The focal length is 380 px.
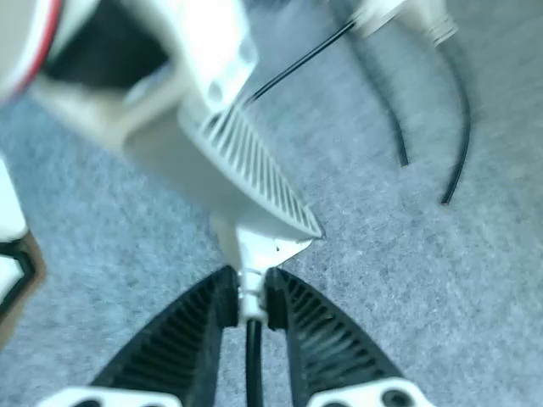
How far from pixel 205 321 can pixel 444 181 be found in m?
0.212

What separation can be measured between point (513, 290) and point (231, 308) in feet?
0.708

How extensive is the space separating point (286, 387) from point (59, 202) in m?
0.161

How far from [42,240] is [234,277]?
0.454ft

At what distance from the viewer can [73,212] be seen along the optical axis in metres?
0.211

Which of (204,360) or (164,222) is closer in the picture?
(204,360)

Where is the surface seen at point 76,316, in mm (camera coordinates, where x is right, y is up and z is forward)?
(-106, -59, 200)

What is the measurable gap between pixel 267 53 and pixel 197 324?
20.6 centimetres

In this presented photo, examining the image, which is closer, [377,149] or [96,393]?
[96,393]

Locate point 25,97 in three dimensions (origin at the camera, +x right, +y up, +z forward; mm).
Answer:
(-147, 61, 221)

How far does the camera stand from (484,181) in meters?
0.265

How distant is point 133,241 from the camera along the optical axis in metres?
0.214

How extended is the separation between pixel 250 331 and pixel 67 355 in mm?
129

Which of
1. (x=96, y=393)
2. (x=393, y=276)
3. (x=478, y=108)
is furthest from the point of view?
(x=478, y=108)

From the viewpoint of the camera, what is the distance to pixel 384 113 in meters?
0.263

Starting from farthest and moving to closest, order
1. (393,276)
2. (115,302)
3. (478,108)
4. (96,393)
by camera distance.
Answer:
(478,108) → (393,276) → (115,302) → (96,393)

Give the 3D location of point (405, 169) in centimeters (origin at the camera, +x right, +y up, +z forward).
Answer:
(8.4, 2.3, 25.6)

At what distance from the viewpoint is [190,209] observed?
22.4 cm

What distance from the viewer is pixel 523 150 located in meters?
0.278

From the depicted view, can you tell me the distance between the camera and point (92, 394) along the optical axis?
0.253 feet

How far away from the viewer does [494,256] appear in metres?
0.253

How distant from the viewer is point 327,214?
0.238 m

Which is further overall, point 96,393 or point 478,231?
point 478,231
